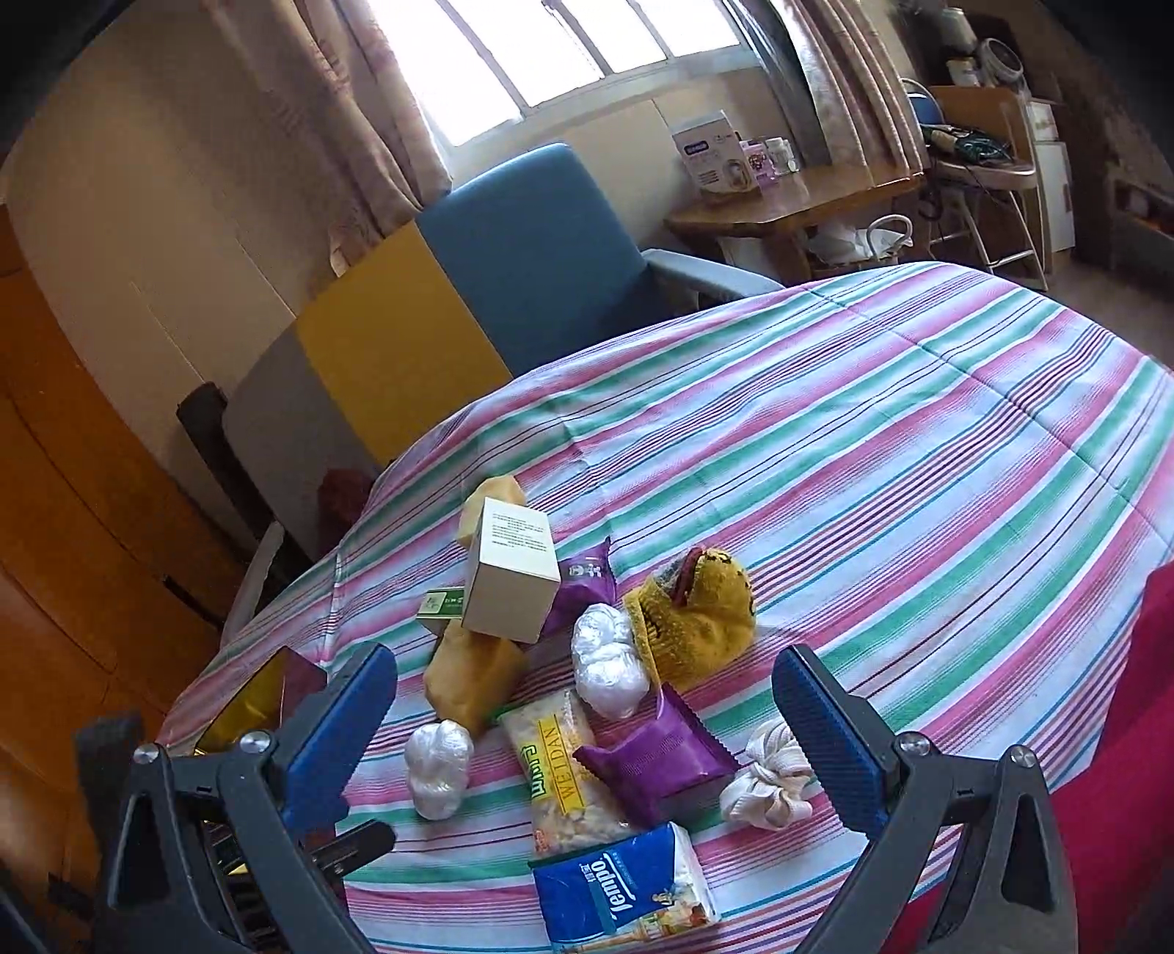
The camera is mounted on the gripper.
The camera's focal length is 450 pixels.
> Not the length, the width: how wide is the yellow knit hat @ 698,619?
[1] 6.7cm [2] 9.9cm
[1]
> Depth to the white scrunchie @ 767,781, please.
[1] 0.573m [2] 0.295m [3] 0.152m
[3]
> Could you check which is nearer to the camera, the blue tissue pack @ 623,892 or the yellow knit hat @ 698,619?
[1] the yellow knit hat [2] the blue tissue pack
[2]
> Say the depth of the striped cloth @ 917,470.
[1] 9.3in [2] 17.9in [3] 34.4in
[1]
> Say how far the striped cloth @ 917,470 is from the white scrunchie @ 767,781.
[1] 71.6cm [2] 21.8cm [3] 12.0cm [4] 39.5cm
[2]
